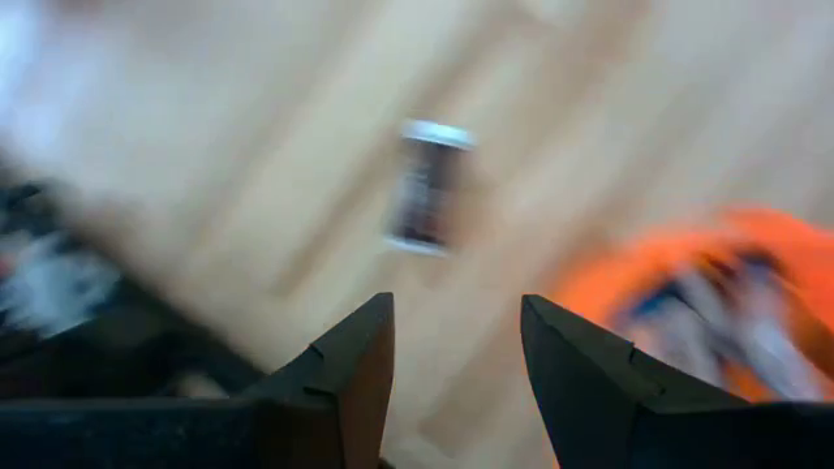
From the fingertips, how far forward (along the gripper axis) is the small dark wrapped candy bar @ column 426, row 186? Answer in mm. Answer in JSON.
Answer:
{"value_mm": 151}
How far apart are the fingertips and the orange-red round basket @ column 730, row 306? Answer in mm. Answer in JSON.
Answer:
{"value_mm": 173}
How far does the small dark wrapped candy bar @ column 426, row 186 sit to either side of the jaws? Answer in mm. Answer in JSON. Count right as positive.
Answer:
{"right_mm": -7}
